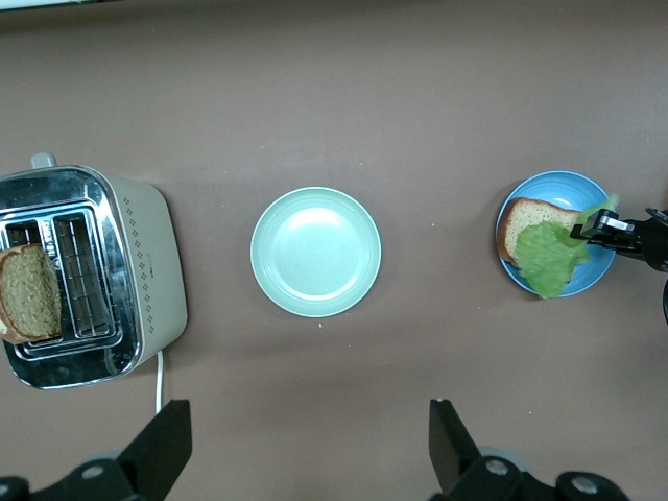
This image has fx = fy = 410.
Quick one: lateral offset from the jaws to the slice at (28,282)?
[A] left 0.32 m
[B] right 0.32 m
A
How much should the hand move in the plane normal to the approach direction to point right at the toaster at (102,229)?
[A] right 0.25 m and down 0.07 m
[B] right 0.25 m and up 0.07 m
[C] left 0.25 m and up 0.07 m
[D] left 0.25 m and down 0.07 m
C
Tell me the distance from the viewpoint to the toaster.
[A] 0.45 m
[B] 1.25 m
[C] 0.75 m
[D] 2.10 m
A
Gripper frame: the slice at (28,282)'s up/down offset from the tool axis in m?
up 0.01 m
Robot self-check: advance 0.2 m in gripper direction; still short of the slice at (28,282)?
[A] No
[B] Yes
B
